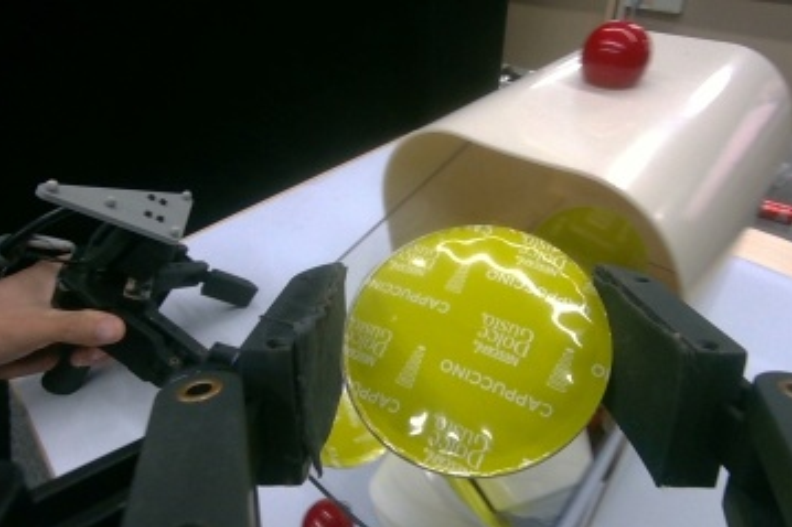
Does the yellow-green foil lid @ (479, 338) fit in 3 inches of space side to side?
yep

Tell me the distance between the camera and the yellow-green foil lid @ (479, 338). I need it in inches. Just the number.
3.5

